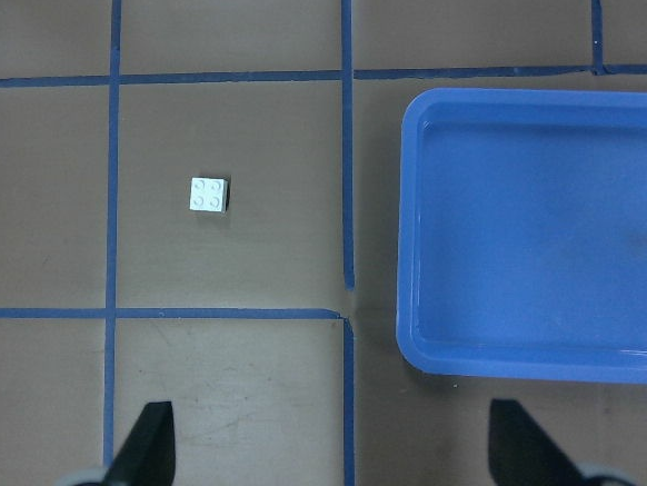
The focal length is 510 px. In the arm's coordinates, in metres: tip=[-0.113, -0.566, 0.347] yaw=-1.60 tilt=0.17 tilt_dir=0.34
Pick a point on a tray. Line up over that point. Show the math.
Tray: pixel (521, 247)
Spot straight below the gripper: (329, 297)
Error right in the image ≈ 0.188 m
Error up in the image ≈ 0.049 m
Image right, in the arm's axes = (cos(yaw), sin(yaw)) = (cos(-1.60), sin(-1.60)) = (-0.029, -1.000)
Image up, in the arm's axes = (-sin(yaw), cos(yaw)) = (1.000, -0.029)
Move = error right * image right + error up * image up = 0.188 * (-0.029, -1.000) + 0.049 * (1.000, -0.029) = (0.044, -0.189) m
Target = tip + move = (-0.113, -0.566) + (0.044, -0.189) = (-0.069, -0.755) m
Distance to move = sqrt(0.044^2 + (-0.189)^2) = 0.194 m
Lined up before moving (within 0.02 m)? 0.194 >= 0.02, so no
